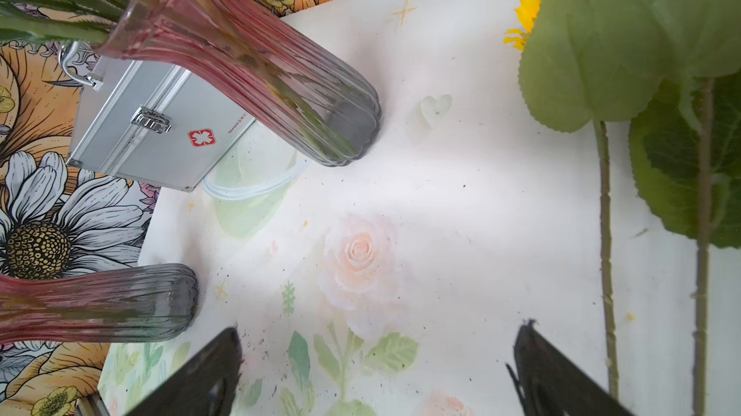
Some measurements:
1. how far forward must the claw go to be level with the vase at x=124, y=305
a: 4.3cm
b: 18.8cm
c: 8.9cm
b
2. can u tell if the vase at x=124, y=305 is left or right of gripper
a: left
b: right
a
